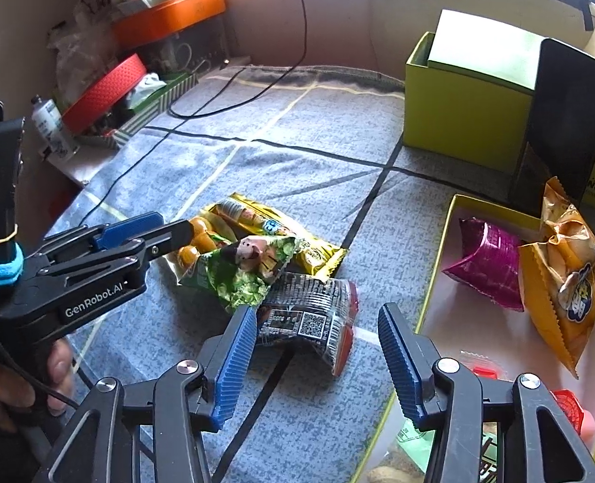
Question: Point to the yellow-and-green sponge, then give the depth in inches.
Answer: No yellow-and-green sponge in view, so I can't say.

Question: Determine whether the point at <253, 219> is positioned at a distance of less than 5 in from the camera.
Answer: No.

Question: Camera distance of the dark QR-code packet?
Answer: Around 6.4 in.

